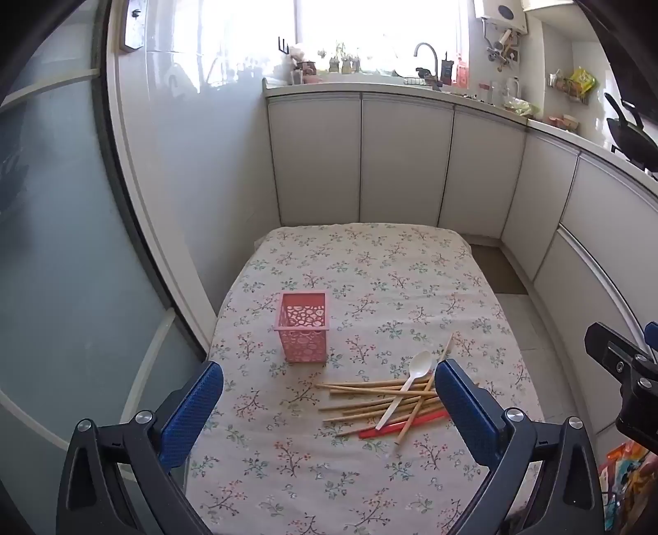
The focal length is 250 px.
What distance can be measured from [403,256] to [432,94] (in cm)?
75.4

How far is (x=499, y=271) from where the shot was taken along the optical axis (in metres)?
1.078

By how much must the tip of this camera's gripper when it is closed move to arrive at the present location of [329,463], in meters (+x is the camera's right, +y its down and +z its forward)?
(-0.001, 0.207, 0.161)

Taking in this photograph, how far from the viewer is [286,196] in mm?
1165

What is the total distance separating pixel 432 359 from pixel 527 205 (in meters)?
1.021

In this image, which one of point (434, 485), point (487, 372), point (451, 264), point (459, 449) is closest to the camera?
point (434, 485)

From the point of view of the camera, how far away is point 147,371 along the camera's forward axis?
25.9 cm

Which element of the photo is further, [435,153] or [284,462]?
[435,153]

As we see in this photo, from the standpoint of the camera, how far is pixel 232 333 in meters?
0.452

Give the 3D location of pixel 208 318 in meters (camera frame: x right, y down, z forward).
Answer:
(-0.229, 0.055, 0.435)

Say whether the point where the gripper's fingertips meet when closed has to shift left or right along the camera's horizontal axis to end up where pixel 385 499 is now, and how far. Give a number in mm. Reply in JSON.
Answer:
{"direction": "right", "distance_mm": 74}

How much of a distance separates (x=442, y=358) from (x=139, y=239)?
0.501 metres

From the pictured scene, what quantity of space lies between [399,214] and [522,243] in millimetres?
648

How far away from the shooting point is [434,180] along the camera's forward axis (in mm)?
1021

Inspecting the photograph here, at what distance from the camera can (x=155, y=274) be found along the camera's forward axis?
294mm

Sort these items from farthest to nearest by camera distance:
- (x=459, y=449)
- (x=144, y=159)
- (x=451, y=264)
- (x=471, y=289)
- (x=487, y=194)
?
(x=487, y=194)
(x=451, y=264)
(x=471, y=289)
(x=459, y=449)
(x=144, y=159)

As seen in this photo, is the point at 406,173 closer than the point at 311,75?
Yes

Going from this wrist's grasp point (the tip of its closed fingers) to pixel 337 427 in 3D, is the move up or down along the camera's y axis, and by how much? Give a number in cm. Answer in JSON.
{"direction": "down", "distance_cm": 16.9}

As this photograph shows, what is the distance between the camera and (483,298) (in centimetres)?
51.5

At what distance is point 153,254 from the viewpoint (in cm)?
27.4

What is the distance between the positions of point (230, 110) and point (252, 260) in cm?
49.6

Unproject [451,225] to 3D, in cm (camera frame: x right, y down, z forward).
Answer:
(62.0, -32.3, 116.6)

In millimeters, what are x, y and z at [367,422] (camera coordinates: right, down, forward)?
(55, 198, 338)

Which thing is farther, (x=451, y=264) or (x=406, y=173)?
(x=406, y=173)

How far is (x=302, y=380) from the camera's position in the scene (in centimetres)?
39.3

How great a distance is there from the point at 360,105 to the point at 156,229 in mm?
949

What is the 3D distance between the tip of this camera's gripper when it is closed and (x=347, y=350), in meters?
0.313
